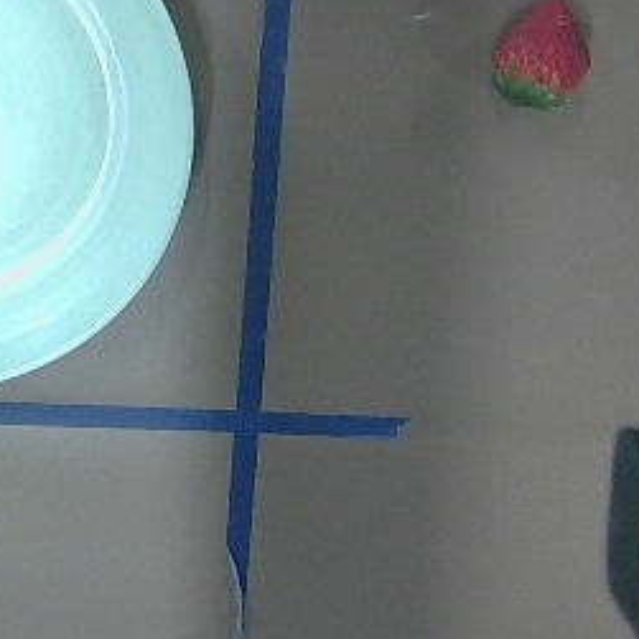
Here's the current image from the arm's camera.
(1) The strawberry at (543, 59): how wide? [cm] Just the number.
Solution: 3.4
